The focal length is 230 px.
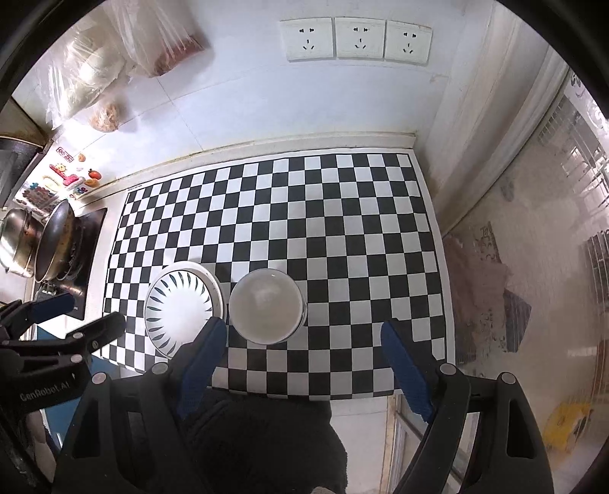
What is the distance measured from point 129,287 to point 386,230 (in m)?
0.651

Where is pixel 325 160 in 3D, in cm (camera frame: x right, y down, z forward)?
(5.4, -23.8, 54.0)

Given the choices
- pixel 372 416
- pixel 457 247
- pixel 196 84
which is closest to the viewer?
pixel 196 84

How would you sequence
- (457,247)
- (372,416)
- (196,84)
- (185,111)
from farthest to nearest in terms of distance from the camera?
(372,416)
(457,247)
(185,111)
(196,84)

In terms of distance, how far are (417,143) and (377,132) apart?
0.377 feet

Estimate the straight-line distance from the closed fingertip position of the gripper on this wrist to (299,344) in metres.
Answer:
0.309

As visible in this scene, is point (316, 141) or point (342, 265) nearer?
point (342, 265)

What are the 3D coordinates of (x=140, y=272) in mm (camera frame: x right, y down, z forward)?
(-427, 39, 506)

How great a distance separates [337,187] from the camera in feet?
1.674

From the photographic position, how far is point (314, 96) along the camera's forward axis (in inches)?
16.07

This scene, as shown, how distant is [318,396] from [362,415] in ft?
3.053

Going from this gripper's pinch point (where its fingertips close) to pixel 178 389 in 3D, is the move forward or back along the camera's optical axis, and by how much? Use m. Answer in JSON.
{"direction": "back", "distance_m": 0.064}

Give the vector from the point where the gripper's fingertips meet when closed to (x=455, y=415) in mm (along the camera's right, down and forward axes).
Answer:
(46, 13, -81)

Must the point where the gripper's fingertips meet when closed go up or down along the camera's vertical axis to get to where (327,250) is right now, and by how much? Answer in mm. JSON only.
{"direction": "up", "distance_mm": 49}

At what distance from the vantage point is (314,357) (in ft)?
1.316

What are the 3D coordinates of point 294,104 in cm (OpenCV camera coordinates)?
(-1.8, -33.2, 42.9)

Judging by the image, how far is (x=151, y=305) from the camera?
0.431 metres

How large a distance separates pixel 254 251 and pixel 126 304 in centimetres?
39.2

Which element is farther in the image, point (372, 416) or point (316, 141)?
point (372, 416)

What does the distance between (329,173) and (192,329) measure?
0.460 meters

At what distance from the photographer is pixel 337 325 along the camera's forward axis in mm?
415

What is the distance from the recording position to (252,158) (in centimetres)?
57.0

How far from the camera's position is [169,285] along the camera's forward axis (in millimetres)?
450

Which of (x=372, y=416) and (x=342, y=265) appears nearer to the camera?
(x=342, y=265)

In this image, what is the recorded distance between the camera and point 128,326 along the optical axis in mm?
461

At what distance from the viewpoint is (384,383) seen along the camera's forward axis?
0.367 meters

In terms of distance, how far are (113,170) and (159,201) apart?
245 mm
